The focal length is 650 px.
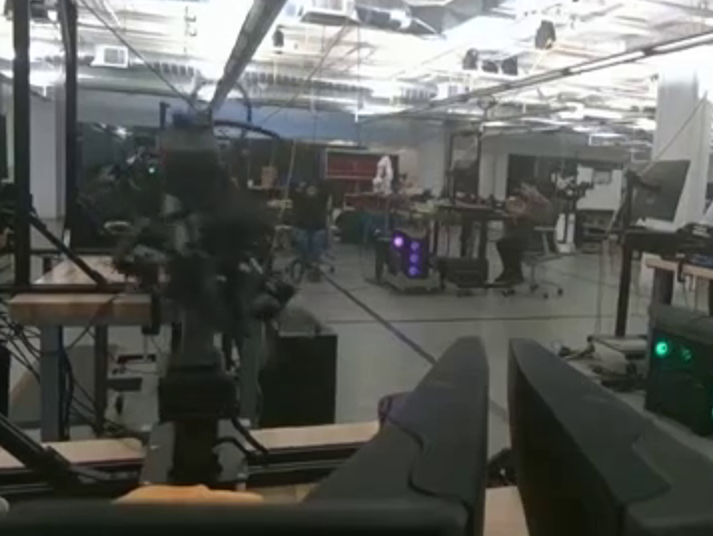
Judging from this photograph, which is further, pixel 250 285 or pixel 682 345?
pixel 682 345

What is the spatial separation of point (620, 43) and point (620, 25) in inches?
5.78

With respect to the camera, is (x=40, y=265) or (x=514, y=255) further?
(x=514, y=255)

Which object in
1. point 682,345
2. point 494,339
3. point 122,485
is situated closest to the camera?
point 122,485

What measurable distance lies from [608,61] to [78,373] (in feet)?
15.583

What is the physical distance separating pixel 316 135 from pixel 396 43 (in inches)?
40.60

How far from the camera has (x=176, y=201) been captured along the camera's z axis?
65.0 cm

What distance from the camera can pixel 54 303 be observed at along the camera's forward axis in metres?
1.867

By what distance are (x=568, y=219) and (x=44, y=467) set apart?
5.201 metres

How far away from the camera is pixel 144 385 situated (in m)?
3.115

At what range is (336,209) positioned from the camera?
5566 millimetres

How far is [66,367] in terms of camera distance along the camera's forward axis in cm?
200.6

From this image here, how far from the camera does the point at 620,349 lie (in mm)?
4158

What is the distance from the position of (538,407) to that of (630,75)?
591.1cm

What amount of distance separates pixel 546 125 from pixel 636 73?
864 millimetres

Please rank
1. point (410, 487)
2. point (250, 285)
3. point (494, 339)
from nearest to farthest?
point (410, 487) → point (250, 285) → point (494, 339)

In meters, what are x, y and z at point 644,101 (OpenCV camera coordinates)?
(2.463, -1.429, 5.278)

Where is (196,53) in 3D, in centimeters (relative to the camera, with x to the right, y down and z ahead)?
(-119.5, -162.6, 498.8)

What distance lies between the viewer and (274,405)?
8.881ft

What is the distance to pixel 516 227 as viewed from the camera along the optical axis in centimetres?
552.5

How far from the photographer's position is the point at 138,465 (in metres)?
0.827

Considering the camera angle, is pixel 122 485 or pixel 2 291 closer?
pixel 122 485

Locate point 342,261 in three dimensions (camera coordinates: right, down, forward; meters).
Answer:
(-0.107, -0.061, 5.607)
